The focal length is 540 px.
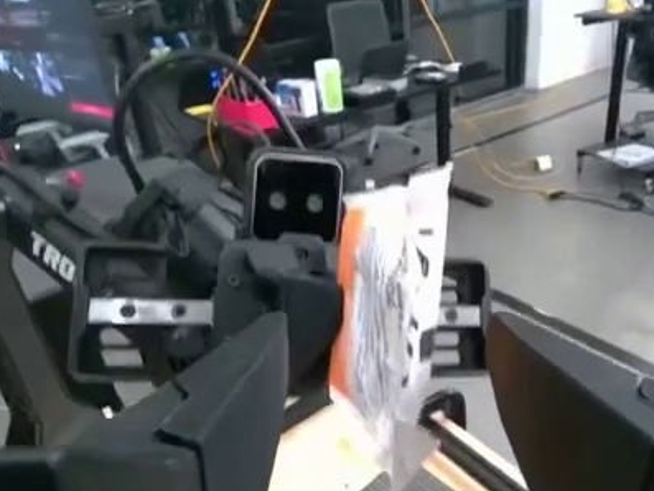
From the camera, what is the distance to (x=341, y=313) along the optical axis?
164 millimetres

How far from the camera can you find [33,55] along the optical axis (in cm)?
93.2

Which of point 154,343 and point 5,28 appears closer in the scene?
point 154,343

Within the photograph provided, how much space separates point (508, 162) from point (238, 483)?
152.40 inches

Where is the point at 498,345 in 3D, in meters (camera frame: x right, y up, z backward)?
(0.033, -0.019, -0.102)

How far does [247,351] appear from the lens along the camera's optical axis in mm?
86

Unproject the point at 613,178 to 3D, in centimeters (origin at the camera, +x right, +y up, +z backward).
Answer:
(176.5, 40.9, -322.2)

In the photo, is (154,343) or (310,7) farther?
(310,7)

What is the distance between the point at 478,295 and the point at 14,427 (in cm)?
46.5

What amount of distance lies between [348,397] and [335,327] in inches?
0.86

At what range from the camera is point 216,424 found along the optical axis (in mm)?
64

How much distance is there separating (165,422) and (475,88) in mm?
5406

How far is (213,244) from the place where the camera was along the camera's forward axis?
0.303m

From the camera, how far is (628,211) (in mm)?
2861

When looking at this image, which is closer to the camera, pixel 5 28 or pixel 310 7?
pixel 5 28

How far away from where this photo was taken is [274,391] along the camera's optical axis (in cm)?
9.1

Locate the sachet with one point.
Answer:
(386, 332)

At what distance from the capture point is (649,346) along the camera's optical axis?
76.32 inches
